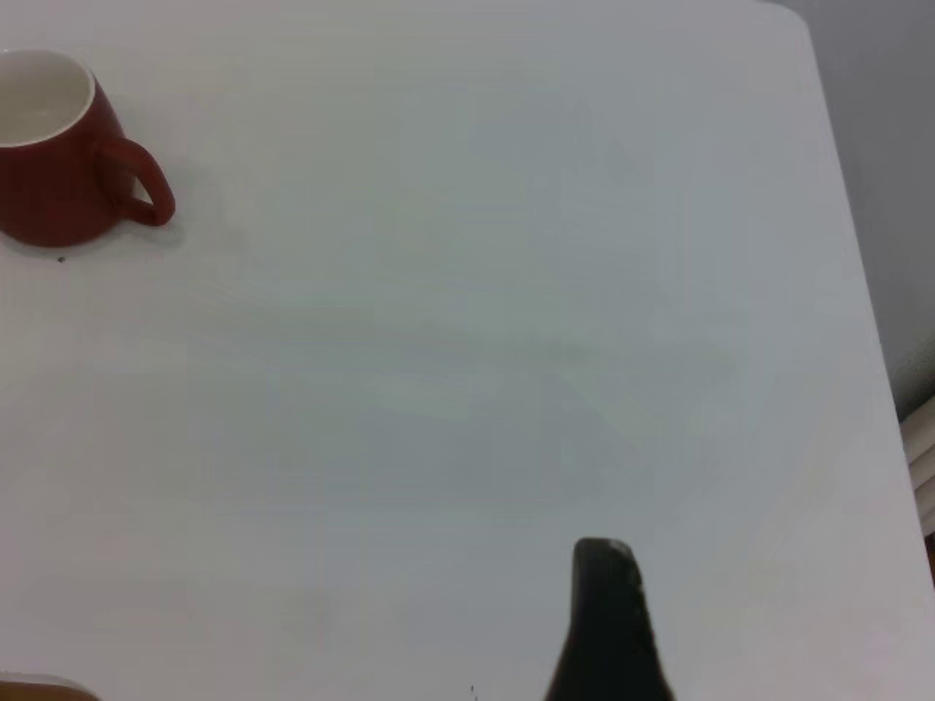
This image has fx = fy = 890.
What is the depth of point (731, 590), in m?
0.48
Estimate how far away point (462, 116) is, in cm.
63.7
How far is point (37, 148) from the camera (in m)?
0.47
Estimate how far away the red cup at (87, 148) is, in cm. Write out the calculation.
True span ≈ 10.2 cm
Edges: (87, 69), (87, 240)
Apparent span = 240 − 69 = 171 px
Distance from the camera = focal length × true span ÷ apparent span = 890 × 10.2 ÷ 171 = 53.1 cm
